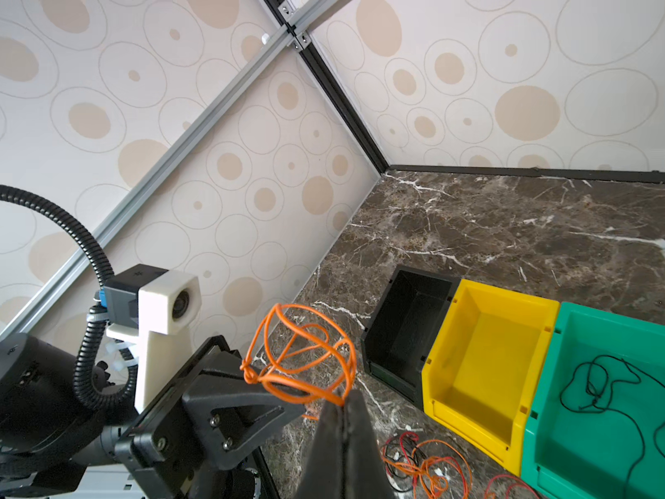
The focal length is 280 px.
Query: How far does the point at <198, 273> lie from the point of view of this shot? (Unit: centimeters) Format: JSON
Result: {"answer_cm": 69.2}
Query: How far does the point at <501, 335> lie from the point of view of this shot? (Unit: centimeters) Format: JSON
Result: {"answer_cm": 39.9}
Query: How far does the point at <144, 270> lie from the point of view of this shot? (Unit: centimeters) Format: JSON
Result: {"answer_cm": 19.5}
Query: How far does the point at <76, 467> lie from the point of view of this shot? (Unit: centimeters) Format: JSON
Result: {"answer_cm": 23.1}
